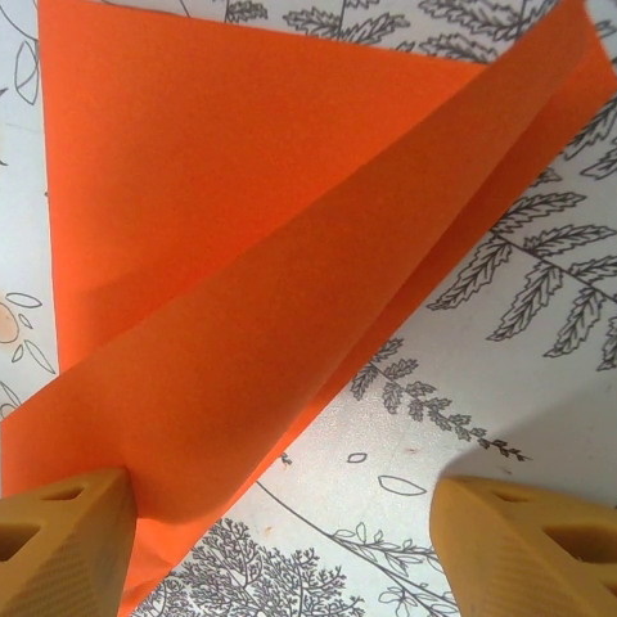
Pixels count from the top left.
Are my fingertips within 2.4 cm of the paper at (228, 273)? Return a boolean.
false
